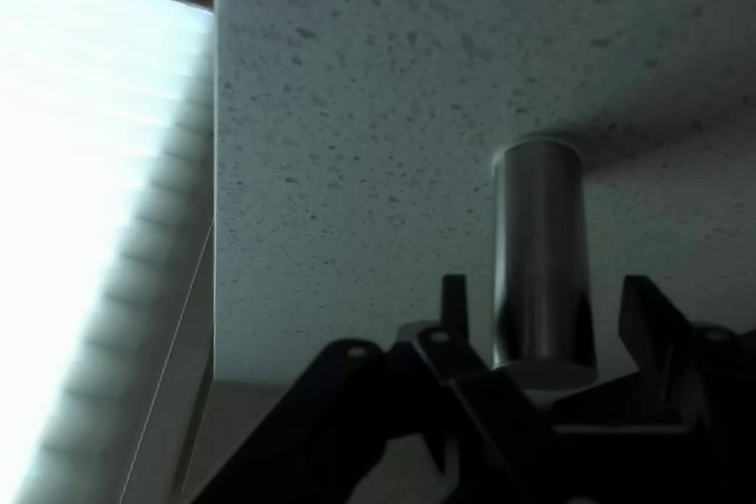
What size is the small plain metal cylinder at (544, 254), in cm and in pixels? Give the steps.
True size ≈ 8.4 cm
Opposite edges: (544, 139), (544, 389)
Size in the image = 389 - 139 = 250 px
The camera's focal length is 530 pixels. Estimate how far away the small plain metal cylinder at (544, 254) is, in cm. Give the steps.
Distance from the camera = focal length · true size / size in the image = 530 · 8.4 / 250 = 17.8 cm
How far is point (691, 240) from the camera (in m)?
0.238
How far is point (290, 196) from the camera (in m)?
0.226
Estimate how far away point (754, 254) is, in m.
0.244
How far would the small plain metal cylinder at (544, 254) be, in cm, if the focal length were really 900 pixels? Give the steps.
Distance from the camera = focal length · true size / size in the image = 900 · 8.4 / 250 = 30.2 cm
